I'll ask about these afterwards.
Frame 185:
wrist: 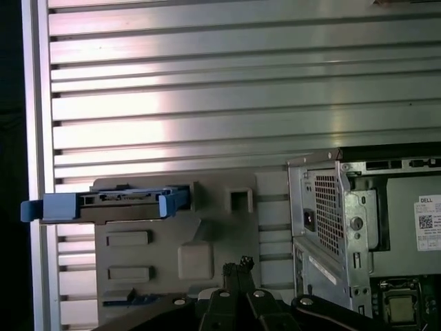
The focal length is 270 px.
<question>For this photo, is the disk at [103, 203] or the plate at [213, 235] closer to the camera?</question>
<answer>the disk</answer>
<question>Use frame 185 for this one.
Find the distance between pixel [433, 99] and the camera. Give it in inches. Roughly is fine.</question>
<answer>15 in</answer>
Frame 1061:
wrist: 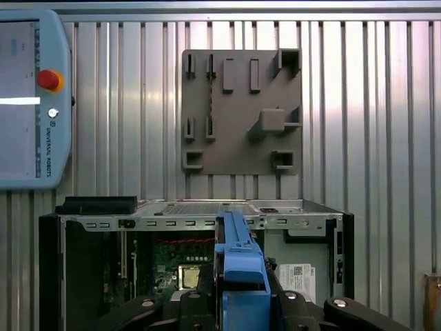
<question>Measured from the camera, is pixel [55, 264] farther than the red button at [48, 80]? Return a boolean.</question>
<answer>false</answer>
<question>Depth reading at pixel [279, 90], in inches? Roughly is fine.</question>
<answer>19 in</answer>
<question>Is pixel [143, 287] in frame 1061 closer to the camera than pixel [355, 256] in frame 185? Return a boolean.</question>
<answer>false</answer>
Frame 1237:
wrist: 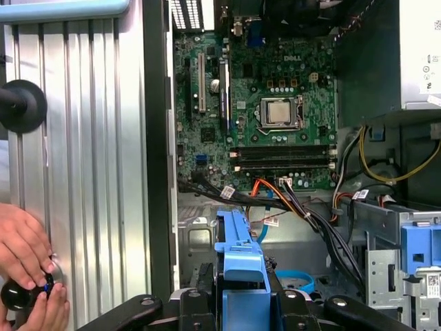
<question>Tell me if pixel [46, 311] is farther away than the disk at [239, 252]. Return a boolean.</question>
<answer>true</answer>
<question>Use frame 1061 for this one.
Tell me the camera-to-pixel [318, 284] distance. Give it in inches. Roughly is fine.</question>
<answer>13 in</answer>
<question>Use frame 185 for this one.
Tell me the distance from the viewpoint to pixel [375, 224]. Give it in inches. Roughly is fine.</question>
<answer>8 in</answer>
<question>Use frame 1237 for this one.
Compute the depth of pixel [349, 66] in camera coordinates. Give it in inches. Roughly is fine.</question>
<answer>15 in</answer>
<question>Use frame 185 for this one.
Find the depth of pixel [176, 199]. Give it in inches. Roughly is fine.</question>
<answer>10 in</answer>
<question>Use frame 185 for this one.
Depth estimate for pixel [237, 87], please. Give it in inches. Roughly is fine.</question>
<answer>15 in</answer>
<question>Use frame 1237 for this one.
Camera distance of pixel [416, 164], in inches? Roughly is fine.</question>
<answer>16 in</answer>
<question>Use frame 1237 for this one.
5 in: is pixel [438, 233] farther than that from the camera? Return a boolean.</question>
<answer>true</answer>
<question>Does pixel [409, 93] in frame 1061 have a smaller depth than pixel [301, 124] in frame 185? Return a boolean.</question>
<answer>false</answer>
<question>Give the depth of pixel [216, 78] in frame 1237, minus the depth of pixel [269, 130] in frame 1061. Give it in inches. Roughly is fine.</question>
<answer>3 in</answer>
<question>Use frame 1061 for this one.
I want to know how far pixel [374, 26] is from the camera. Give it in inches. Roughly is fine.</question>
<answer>19 in</answer>
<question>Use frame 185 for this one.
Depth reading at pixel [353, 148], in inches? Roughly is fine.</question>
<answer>8 in</answer>
